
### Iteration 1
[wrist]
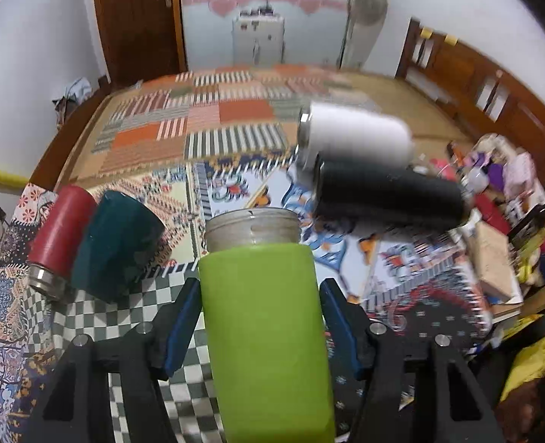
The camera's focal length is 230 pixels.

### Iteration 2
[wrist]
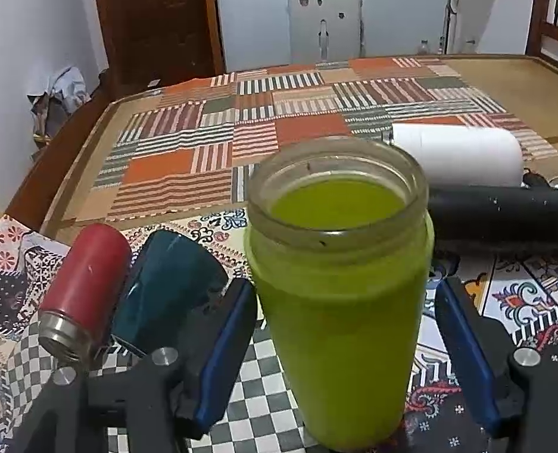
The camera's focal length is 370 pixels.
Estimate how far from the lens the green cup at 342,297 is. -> 9 cm.
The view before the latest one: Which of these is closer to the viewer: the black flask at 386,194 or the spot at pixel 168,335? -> The spot at pixel 168,335.
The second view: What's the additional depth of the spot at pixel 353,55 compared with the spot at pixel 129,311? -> 146 cm.
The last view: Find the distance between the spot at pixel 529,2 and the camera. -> 123 cm.
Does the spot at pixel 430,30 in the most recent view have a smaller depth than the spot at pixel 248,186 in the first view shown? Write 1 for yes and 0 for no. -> 0
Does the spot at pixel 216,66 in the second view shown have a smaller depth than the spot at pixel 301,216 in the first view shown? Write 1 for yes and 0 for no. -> 0
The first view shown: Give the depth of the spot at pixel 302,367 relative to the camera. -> 9 cm.
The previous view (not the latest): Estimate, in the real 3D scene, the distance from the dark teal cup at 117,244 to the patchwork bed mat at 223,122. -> 64 cm.
